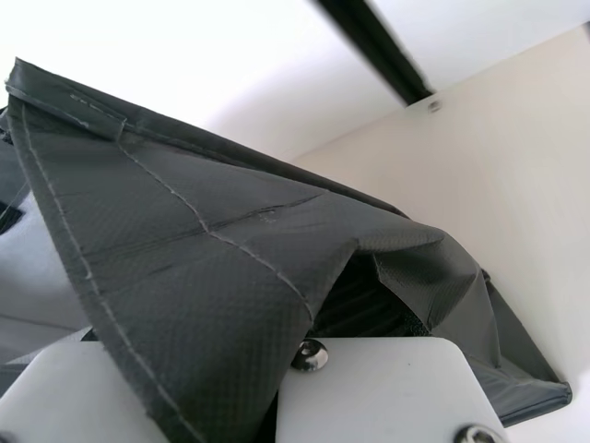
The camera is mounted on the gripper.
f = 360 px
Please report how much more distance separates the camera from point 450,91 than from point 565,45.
7.3 centimetres
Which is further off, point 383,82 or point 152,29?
point 383,82
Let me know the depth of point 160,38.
37.2 centimetres
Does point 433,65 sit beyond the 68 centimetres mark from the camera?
no
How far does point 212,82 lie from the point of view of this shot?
43.3 centimetres
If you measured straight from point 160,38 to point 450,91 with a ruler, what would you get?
34.1 centimetres
